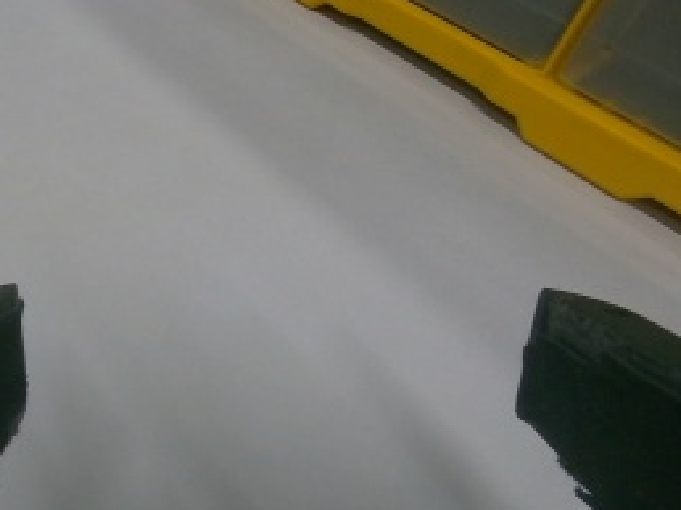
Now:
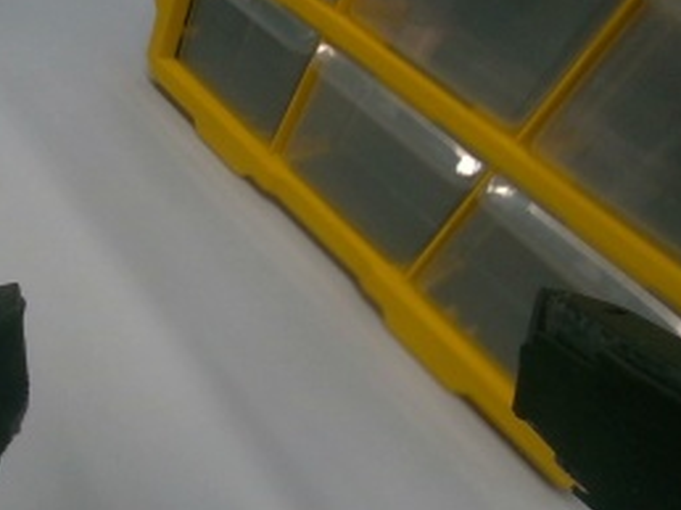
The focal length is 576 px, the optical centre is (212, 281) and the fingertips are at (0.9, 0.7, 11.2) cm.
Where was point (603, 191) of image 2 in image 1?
out of view
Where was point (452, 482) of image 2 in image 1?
[654, 294]
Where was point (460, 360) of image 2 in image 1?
[638, 152]
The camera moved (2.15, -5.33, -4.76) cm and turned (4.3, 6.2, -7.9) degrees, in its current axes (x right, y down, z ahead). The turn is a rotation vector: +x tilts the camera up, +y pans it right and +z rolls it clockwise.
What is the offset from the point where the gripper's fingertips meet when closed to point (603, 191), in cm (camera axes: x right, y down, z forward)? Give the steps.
Match in image 1: out of view, so can't triangulate
Depth ≈ 24.4 cm
Right of the camera ≈ 16.7 cm
Down from the camera ≈ -3.9 cm
Offset = (right, down, depth) - fingertips = (16.7, -3.9, 24.4) - (0.9, 0.7, 11.2) = (15.8, -4.6, 13.2) cm
If I closed now, would that point be between the fingertips? no
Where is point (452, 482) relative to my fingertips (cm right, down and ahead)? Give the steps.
Match in image 1: (654, 294)
Lens distortion: small
With the camera's turn undone = (654, 294) rotated by (-4.3, -6.2, 7.9) degrees = (557, 388)
Disparity in x = 557 - 452 = 105 px
Pixels from centre = 557 - 212 = 345 px
Depth = (focal length × move right - pixels from centre × move ahead) / disparity = (576 × 2.15 - 345 × (-4.76)) / 105 = (1238.4 - (-1642.2)) / 105 = 2880.6 / 105 = 27.4 cm
Right of the camera = (x - centre x) × depth / focal length = (452 - 212) × 27.4 / 576 = 11.4 cm
Down from the camera = (y - centre y) × depth / focal length = (482 - 281) × 27.4 / 576 = 9.6 cm
Offset = (right, down, depth) - fingertips = (11.4, 9.6, 27.4) - (0.9, 0.7, 11.2) = (10.5, 8.9, 16.2) cm
If I closed now, would that point be between the fingertips? no
